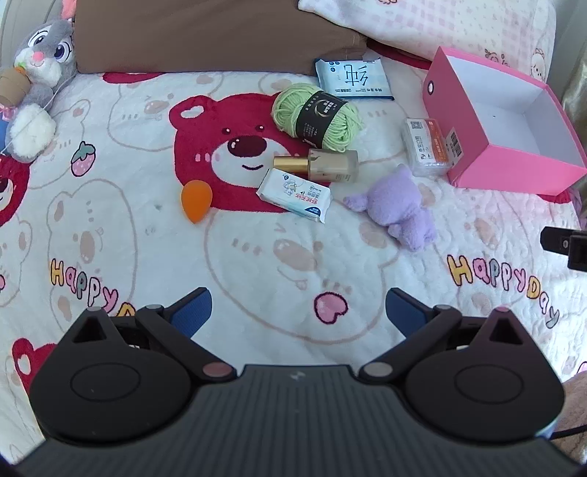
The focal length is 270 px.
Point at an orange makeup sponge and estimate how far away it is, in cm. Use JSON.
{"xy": [197, 201], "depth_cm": 32.1}
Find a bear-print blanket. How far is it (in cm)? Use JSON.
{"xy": [257, 257], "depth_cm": 31.6}
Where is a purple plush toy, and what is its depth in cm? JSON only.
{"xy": [398, 209], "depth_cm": 30.7}
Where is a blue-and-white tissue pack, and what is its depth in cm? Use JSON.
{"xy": [352, 78], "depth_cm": 39.5}
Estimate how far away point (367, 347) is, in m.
0.277
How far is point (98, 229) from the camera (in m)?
0.322
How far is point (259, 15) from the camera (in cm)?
35.1
